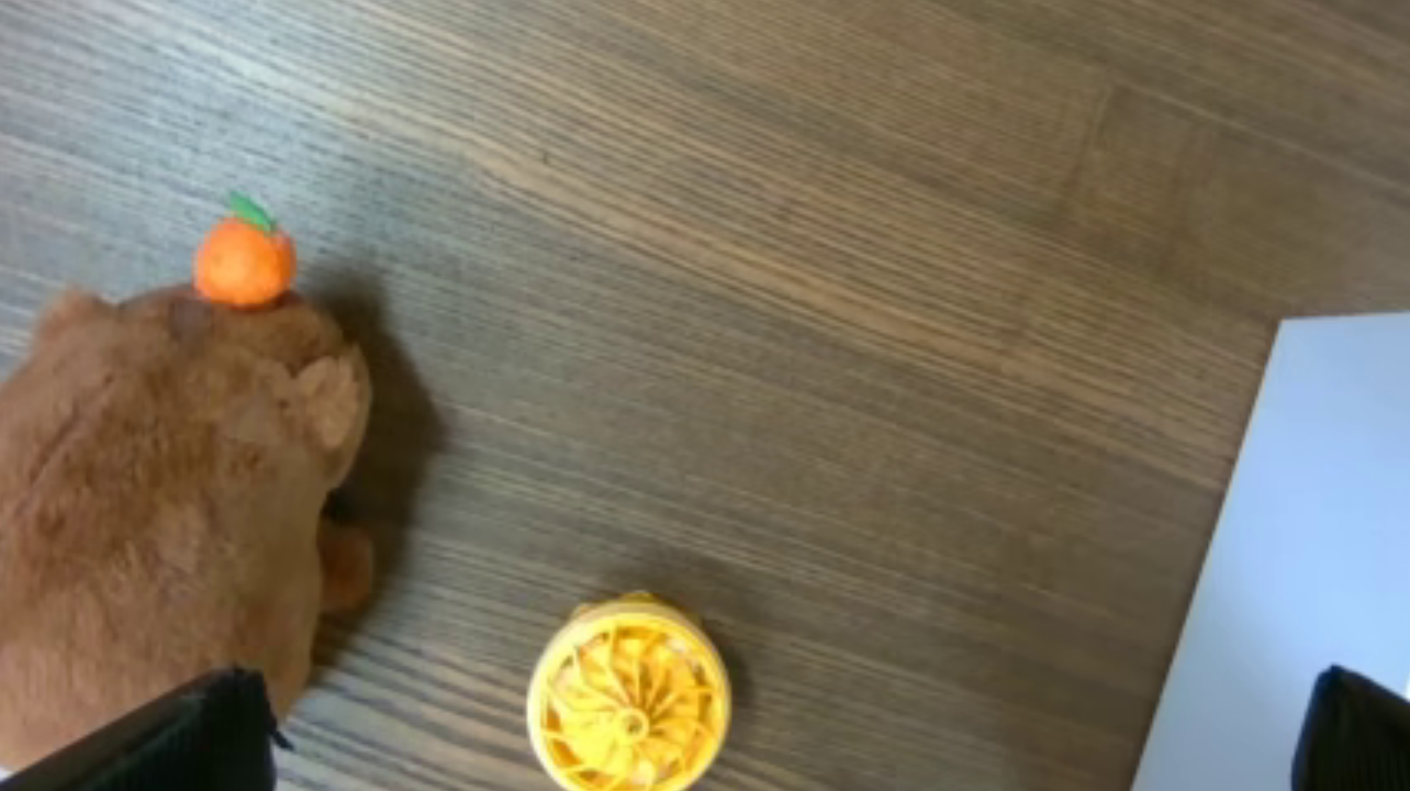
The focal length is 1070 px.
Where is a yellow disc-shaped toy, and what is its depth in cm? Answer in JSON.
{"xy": [634, 687], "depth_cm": 26.9}
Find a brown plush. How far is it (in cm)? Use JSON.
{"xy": [113, 555], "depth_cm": 19.9}
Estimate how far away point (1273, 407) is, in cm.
31.3
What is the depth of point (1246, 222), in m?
0.325
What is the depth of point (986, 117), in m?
0.313
